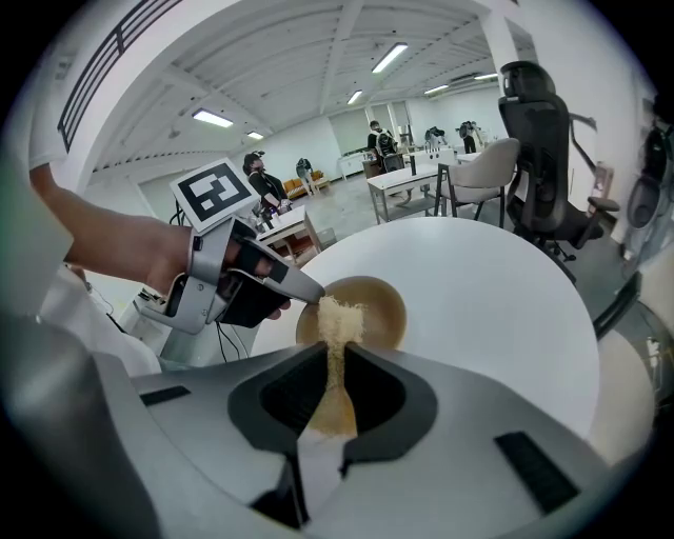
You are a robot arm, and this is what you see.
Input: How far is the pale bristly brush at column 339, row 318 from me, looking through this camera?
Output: The camera is 111 millimetres from the pale bristly brush at column 339, row 318.
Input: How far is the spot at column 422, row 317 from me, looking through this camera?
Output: The camera is 181 millimetres from the spot at column 422, row 317.
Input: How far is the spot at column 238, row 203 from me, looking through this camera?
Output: The camera is 163 millimetres from the spot at column 238, row 203.
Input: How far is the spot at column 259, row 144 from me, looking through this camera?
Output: The camera is 4186 millimetres from the spot at column 259, row 144.
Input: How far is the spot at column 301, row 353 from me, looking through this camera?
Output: The camera is 85 millimetres from the spot at column 301, row 353.
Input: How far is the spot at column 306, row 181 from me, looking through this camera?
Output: The camera is 4649 millimetres from the spot at column 306, row 181.
